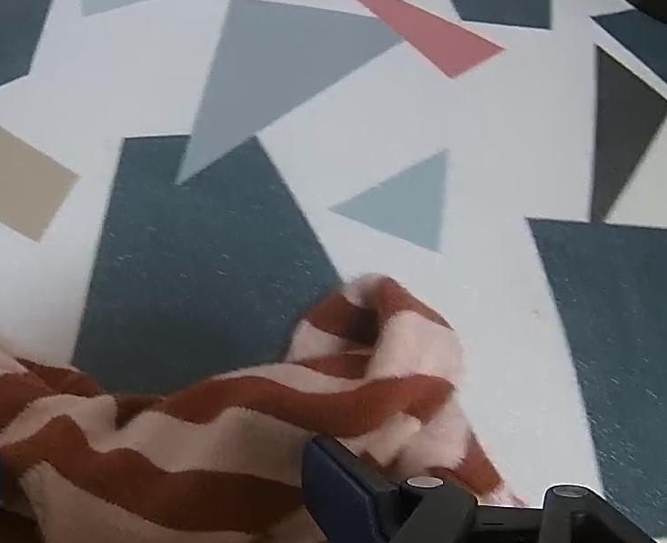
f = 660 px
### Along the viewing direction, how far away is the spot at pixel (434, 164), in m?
The estimated depth of the spot at pixel (434, 164) from the camera is 0.303m.

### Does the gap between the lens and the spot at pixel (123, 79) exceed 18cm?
Yep

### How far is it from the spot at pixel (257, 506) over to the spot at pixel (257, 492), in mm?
distance from the spot at pixel (257, 506) to the spot at pixel (257, 492) is roughly 4mm

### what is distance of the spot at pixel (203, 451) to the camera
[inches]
The estimated depth of the spot at pixel (203, 451) from the camera is 6.8in.

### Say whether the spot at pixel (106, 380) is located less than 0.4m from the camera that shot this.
Yep

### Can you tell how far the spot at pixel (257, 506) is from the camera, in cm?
Relative to the camera, the spot at pixel (257, 506) sits at a depth of 17.2cm.

